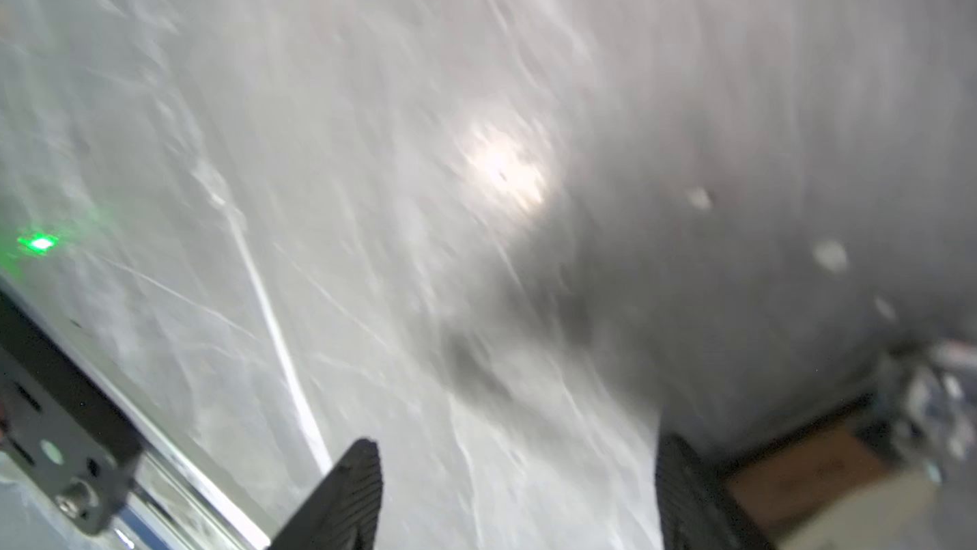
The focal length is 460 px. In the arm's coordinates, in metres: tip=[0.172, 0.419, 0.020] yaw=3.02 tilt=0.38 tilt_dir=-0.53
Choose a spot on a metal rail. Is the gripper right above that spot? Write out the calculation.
Metal rail: at (63, 443)
Spot straight below the gripper: (515, 427)
Offset right in the image: about -0.170 m
Offset up in the image: about -0.052 m
Image right, in the arm's axes = (cos(yaw), sin(yaw)) = (cos(3.02), sin(3.02)) = (-0.993, 0.121)
Image up, in the arm's axes = (-sin(yaw), cos(yaw)) = (-0.121, -0.993)
Move = offset right * image right + offset up * image up = -0.170 * (-0.993, 0.121) + (-0.052) * (-0.121, -0.993) = (0.175, 0.031) m
Target = tip + move = (0.172, 0.419) + (0.175, 0.031) = (0.347, 0.450) m
Length of the move = sqrt(0.175^2 + 0.031^2) = 0.178 m
Lined up (within 0.02 m)? 0.178 >= 0.02, so no
